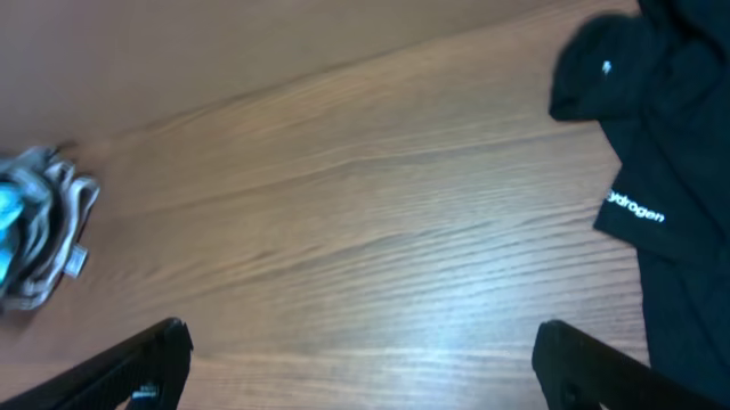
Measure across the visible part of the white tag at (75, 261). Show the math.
Real size ≈ 4.7 cm
Opposite edges: (69, 276), (81, 247)
Size in pixels = √((81 - 69)² + (276 - 247)²) = 31 px
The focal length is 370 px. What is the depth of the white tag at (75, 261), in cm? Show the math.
Distance = focal length × real size / size in pixels = 370 × 4.7 / 31 = 56.1 cm
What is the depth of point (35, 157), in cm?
60.2
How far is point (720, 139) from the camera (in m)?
0.313
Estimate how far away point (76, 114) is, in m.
0.588
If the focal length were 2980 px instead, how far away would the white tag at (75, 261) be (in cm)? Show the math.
Distance = focal length × real size / size in pixels = 2980 × 4.7 / 31 = 451.8 cm
